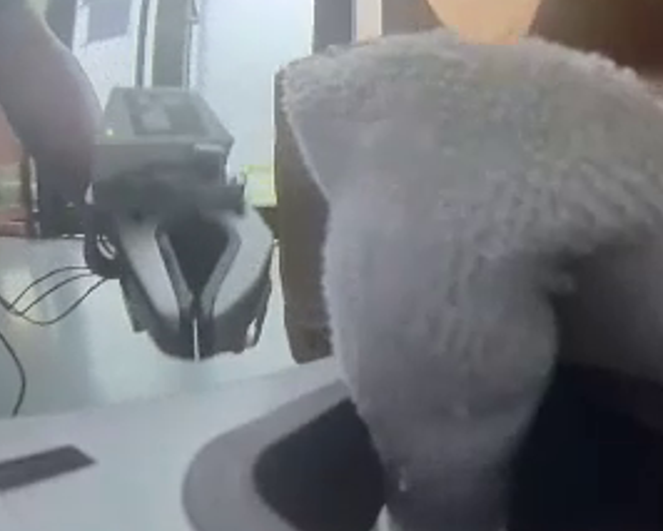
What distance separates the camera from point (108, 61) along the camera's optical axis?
1800 mm

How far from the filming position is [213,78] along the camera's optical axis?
5.552 feet

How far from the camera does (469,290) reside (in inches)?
2.39

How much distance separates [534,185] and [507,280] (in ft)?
0.055

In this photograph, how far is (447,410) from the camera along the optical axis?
7.0cm

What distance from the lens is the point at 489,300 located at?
0.061 m

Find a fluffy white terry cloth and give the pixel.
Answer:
(514,225)

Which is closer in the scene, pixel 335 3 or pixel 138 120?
pixel 138 120

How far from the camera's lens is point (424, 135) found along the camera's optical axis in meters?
0.061

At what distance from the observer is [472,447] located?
0.240ft

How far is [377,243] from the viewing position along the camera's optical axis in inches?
2.63

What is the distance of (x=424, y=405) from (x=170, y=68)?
2.065m

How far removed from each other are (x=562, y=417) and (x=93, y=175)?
0.268m

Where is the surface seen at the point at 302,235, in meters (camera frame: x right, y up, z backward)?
(-0.044, 0.044, -0.584)

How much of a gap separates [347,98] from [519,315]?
0.051 metres

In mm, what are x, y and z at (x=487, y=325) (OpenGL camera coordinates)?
(26, -11, -62)

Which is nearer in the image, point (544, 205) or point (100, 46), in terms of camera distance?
point (544, 205)
